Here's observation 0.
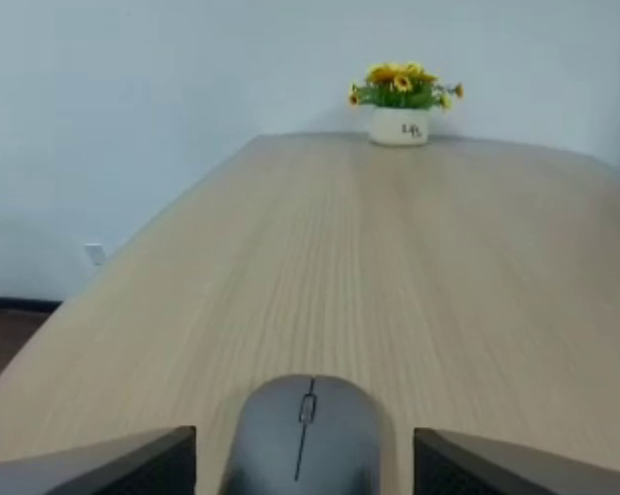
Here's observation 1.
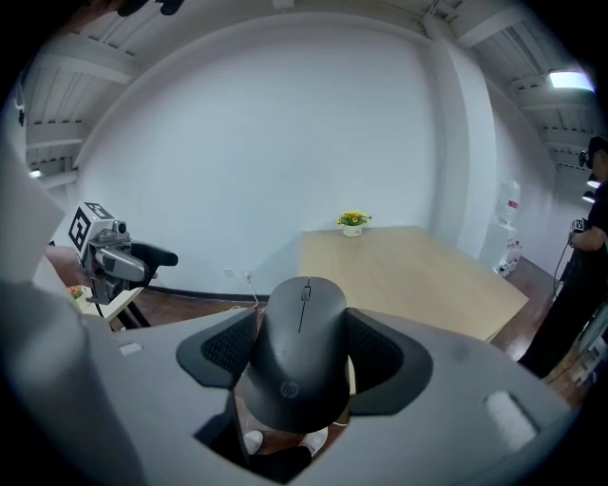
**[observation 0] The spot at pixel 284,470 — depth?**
3.0 in, roughly.

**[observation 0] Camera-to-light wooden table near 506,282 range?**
I'd estimate 8.0 in.

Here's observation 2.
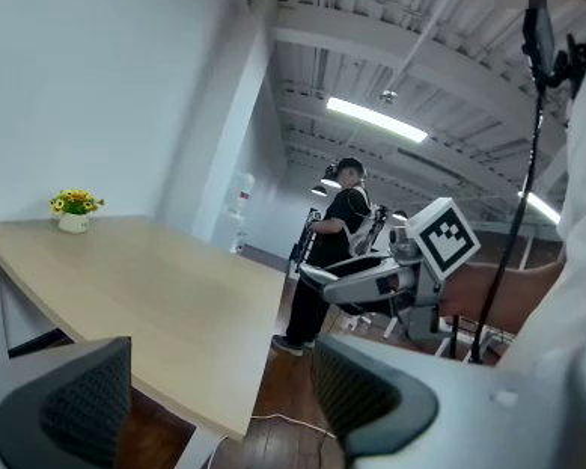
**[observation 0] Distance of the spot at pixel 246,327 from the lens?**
Somewhere near 7.0 in.

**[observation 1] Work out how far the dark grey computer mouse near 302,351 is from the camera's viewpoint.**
Maybe 2.6 in.

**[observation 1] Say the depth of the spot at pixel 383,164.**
The depth is 35.9 in.

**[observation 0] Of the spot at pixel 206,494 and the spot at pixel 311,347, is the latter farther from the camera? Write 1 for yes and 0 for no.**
1

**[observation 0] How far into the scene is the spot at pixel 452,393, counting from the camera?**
About 5.0 in from the camera.

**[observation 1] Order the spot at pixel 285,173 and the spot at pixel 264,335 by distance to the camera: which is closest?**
The spot at pixel 264,335 is closest.

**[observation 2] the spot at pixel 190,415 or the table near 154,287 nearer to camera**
Closer: the spot at pixel 190,415

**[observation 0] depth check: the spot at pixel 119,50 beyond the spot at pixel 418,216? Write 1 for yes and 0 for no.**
1

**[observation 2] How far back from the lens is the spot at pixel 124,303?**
About 17.2 in.

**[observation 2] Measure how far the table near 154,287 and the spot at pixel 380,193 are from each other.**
It comes to 191.5 in.

